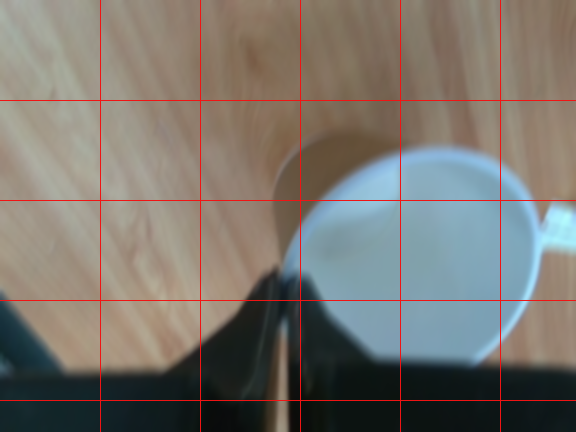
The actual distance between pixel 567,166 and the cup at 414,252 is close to 15.4 centimetres.
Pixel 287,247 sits 13.9 centimetres from the camera.
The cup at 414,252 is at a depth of 20.0 centimetres.
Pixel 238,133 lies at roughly 24.1 centimetres from the camera.
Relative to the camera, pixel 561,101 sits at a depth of 26.9 centimetres.
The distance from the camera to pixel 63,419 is 3.1 centimetres.
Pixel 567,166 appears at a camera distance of 28.9 centimetres.
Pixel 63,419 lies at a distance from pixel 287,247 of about 10.9 centimetres.
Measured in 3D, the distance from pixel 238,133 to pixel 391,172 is 8.0 centimetres.
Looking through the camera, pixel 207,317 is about 28.5 centimetres away.
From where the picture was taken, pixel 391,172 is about 20.9 centimetres away.
